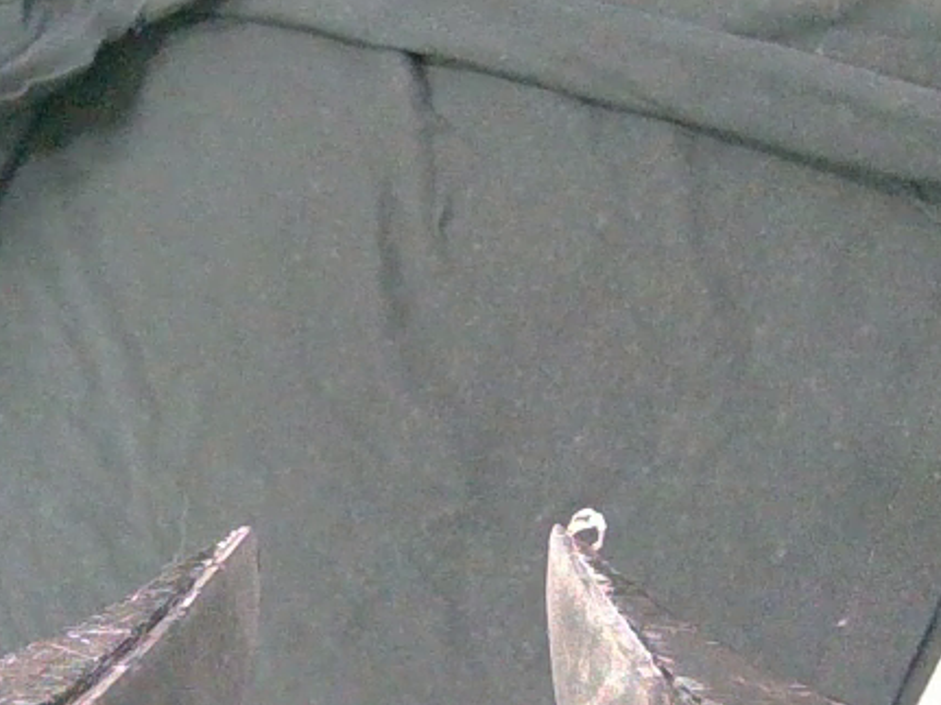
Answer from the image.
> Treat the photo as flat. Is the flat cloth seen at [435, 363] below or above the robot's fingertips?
above
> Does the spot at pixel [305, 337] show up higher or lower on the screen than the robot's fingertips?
higher
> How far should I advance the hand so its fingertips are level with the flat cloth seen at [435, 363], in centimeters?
around 15.3 centimeters
